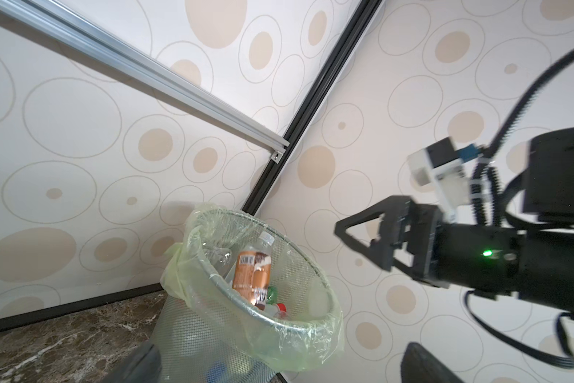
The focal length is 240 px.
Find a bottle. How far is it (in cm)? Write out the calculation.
Pixel: (252, 273)
Endpoints: (235, 266), (270, 271)
Size in the image = √((270 - 235)² + (271 - 266)²) = 35 px
Real size ≈ 5.5 cm
Depth = focal length · real size / size in the image = 240 · 5.5 / 35 = 37.7 cm
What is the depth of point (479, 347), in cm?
46.7
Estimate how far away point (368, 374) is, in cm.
56.5
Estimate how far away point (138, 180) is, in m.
0.440
